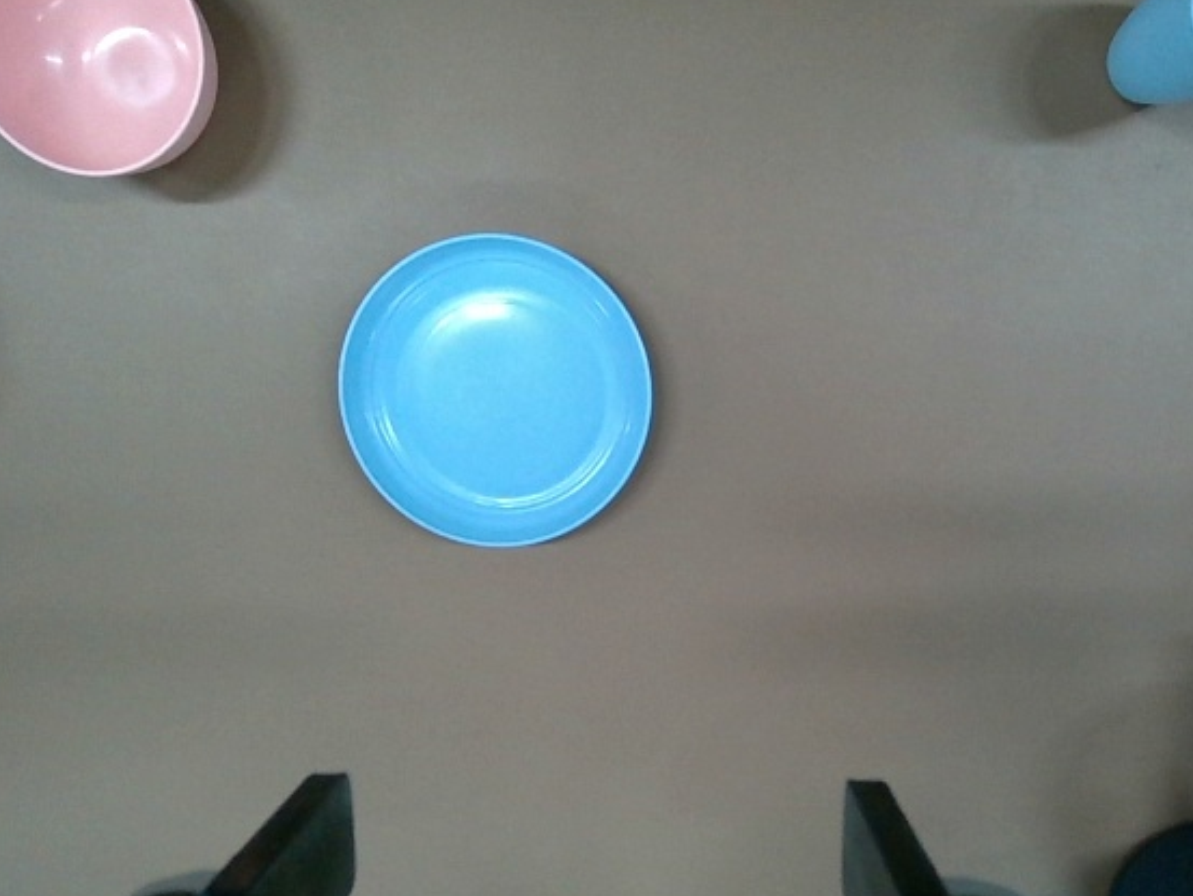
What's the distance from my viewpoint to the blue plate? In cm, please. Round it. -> It's roughly 54 centimetres from the lens.
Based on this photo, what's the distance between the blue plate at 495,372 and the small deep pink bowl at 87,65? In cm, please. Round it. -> Roughly 30 centimetres in a straight line.
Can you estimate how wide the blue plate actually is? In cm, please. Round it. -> About 20 centimetres.
